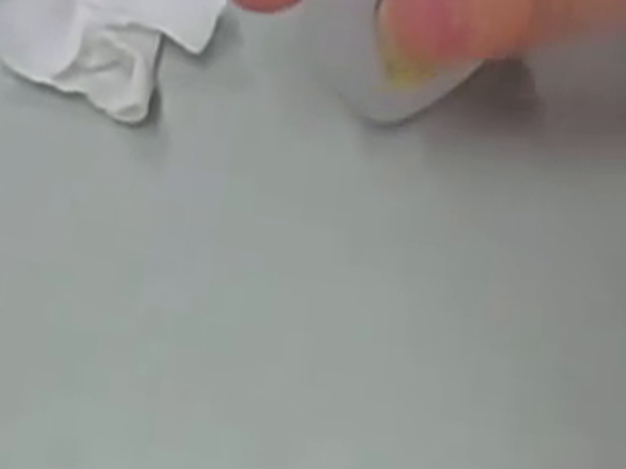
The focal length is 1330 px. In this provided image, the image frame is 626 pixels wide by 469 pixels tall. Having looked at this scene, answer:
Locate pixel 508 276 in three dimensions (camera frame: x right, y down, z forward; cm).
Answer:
(3.4, 0.8, 23.9)

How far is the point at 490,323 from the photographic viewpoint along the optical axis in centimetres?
23.4

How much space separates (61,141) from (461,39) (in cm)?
8.2

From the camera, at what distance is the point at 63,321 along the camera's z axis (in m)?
0.24

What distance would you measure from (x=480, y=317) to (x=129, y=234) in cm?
6.8

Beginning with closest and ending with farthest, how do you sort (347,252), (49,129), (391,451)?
(391,451) → (347,252) → (49,129)

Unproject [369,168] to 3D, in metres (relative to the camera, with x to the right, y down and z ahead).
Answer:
(0.010, -0.012, 0.251)

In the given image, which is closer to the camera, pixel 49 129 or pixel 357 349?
pixel 357 349

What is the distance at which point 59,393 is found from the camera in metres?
0.23

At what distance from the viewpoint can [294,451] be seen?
22.2cm

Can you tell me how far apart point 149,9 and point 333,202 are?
0.06 meters

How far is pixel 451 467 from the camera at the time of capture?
21.7 cm

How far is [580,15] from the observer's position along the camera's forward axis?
0.24 metres

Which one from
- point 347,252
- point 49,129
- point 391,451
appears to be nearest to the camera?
point 391,451

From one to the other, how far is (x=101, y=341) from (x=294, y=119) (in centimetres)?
5.6

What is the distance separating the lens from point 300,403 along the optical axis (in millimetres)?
228

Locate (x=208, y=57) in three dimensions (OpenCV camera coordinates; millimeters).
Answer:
(-22, -36, 277)

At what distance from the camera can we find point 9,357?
238mm

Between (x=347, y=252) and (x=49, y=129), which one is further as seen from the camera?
(x=49, y=129)

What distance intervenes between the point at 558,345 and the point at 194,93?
9.2 centimetres

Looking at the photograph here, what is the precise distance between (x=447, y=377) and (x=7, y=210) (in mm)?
93

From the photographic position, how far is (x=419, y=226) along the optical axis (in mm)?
245
